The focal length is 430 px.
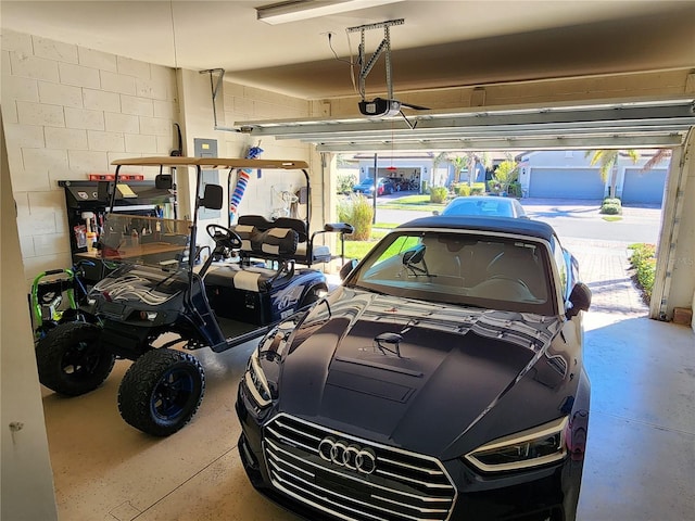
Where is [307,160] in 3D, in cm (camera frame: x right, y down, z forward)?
(-77, -195, 838)

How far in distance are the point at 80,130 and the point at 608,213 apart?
18975mm

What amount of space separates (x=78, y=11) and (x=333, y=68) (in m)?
2.93

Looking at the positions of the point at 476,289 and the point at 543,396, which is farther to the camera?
the point at 476,289

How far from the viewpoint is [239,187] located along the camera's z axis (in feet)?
22.0

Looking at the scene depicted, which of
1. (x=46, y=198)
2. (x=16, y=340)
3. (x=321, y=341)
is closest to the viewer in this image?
(x=16, y=340)

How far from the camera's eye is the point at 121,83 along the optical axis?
519cm

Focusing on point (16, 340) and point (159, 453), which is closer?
point (16, 340)

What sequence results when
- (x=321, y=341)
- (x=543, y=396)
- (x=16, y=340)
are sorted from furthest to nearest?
(x=321, y=341) → (x=543, y=396) → (x=16, y=340)

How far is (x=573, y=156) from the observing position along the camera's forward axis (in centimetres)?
2156

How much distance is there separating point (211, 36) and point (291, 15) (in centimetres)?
128

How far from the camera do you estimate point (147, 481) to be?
2635mm

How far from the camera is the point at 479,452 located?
1716 millimetres

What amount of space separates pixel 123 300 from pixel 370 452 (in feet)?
7.51

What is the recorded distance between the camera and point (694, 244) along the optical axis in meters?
5.60

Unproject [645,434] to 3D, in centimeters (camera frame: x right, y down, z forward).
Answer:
(220, 129, 318)

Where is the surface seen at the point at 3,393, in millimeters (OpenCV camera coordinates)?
(-1011, 391, 1267)

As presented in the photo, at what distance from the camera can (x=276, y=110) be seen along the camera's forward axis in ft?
24.6

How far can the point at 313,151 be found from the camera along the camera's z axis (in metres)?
8.31

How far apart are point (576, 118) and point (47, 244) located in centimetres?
575

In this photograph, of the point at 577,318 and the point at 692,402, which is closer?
the point at 577,318

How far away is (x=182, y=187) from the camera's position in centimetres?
596

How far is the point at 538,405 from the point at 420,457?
0.60 m
